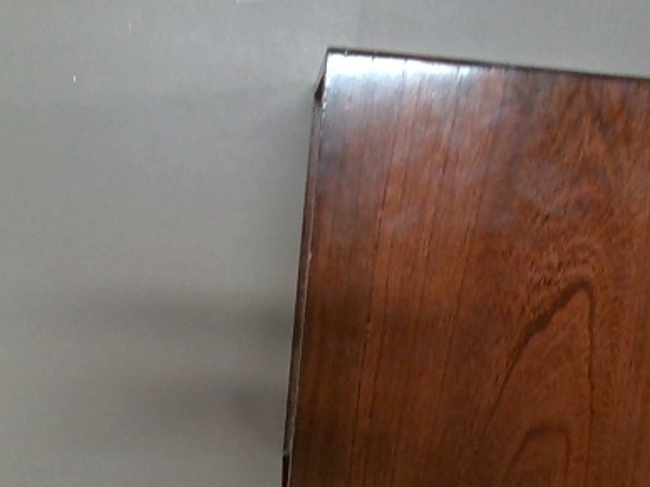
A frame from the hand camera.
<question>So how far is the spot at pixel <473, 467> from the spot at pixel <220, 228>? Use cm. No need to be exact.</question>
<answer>Roughly 29 cm in a straight line.</answer>
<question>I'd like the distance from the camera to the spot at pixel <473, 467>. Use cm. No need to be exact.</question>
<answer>39 cm, roughly.</answer>
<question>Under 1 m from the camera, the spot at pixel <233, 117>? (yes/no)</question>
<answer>Yes.</answer>
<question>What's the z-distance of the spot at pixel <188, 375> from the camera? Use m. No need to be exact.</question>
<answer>I'd estimate 0.58 m.</answer>
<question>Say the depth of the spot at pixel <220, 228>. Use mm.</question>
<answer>Around 568 mm.</answer>
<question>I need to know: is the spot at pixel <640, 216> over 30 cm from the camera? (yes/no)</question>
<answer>Yes.</answer>
